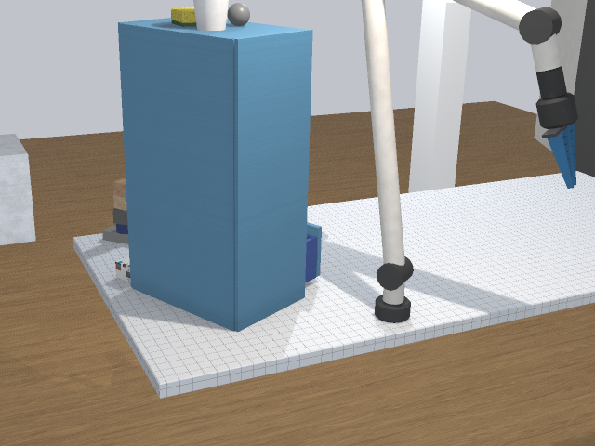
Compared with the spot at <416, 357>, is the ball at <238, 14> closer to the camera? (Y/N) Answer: Y
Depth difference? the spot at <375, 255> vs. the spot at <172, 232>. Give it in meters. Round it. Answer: 0.3 meters.
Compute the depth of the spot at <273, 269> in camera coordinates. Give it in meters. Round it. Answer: It's roughly 1.6 meters from the lens.
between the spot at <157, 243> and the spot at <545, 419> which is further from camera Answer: The spot at <545, 419> lies farther out.
